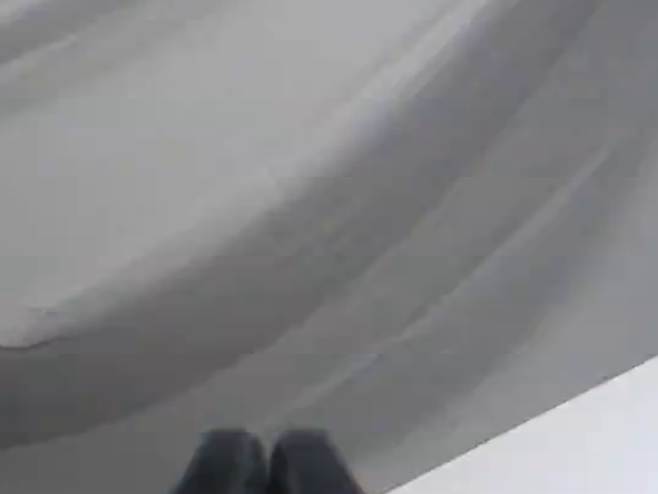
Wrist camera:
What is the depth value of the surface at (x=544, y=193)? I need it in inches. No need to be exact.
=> Around 26 in
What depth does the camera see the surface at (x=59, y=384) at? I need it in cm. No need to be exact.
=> Around 67 cm
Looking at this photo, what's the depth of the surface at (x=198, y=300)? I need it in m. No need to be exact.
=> Around 0.65 m
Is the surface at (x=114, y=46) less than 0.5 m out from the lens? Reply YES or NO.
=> NO
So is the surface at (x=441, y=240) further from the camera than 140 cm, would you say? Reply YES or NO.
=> NO
